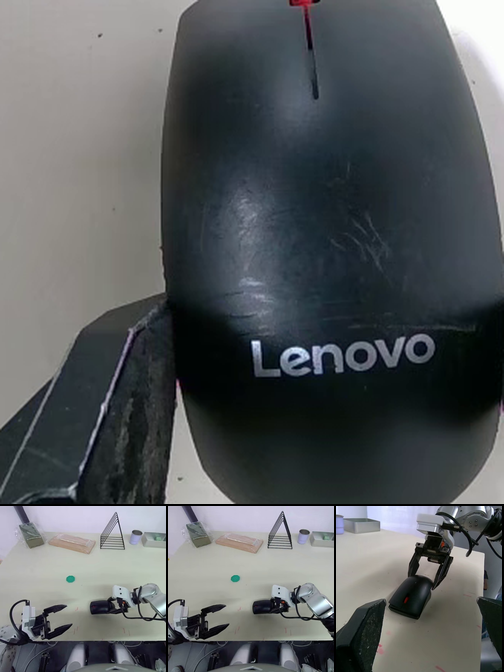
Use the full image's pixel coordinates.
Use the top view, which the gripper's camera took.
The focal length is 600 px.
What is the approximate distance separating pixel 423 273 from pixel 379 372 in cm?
1.6

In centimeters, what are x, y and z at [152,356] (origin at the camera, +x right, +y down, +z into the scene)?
(-1.4, 1.4, 8.1)

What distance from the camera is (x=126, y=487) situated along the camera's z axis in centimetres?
6.5

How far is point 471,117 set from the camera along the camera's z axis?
10.4cm

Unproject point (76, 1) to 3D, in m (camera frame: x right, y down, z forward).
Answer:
(-0.045, -0.064, 0.155)

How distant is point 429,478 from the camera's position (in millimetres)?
84

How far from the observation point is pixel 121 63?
0.147 meters

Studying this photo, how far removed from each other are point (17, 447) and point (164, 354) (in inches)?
1.22

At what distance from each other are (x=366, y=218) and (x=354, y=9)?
4.1 cm

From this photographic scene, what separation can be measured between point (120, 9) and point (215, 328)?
10.1 centimetres

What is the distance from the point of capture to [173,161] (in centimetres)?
10.2

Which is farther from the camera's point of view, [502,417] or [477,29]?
[477,29]

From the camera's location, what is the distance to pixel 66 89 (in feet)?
0.477

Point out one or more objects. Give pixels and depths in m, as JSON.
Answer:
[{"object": "mouse cover", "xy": [332, 244], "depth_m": 0.085}]

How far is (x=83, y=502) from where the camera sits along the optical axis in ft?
0.181

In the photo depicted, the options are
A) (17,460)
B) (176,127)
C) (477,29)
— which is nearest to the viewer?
(17,460)

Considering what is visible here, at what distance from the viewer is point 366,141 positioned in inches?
3.56

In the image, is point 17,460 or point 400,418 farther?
point 400,418
